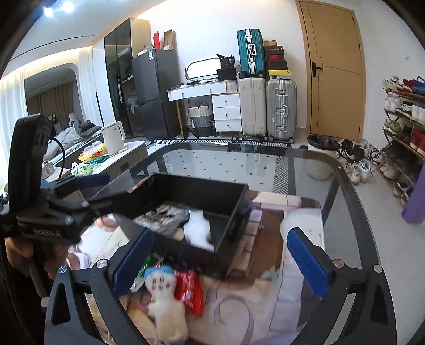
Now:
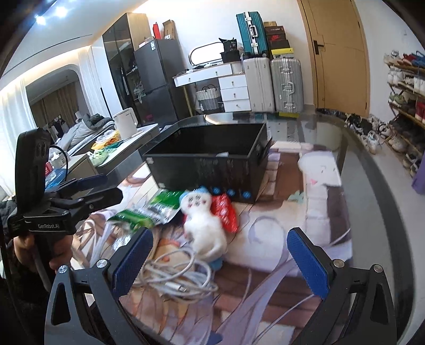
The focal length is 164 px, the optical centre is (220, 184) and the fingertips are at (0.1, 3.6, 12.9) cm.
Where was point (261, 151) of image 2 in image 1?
[238, 223]
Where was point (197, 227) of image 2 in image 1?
[159, 315]
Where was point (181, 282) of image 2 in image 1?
out of view
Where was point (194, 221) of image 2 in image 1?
[157, 307]
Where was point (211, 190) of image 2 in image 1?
[179, 263]
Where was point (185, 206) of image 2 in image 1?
[150, 287]
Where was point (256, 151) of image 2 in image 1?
[229, 232]
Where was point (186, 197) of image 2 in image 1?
[150, 277]
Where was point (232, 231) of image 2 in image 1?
[196, 313]
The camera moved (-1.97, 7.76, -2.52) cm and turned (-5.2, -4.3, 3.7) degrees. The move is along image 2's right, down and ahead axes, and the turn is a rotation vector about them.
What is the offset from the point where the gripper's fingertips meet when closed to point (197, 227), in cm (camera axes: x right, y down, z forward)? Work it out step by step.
In image 1: (159, 315)
Lens distortion: too large to triangulate
Depth by eye ~ 15.3 cm
Right of the camera ~ -2.2 cm
Down from the camera ~ 4.2 cm
Offset = (right, down, depth) - fingertips = (-2.2, 4.2, 15.3) - (0.1, 3.6, 12.9) = (-2.3, 0.6, 2.4) cm
Would closing now pinch that exact spot? no
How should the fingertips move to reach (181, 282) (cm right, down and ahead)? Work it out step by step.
In image 1: out of view, so can't triangulate
Depth by eye ~ 11.4 cm
Right of the camera ~ -3.2 cm
Down from the camera ~ 8.1 cm
Offset = (right, down, depth) - fingertips = (-3.2, 8.1, 11.4) - (0.1, 3.6, 12.9) = (-3.3, 4.5, -1.5) cm
Would closing now pinch that exact spot? no
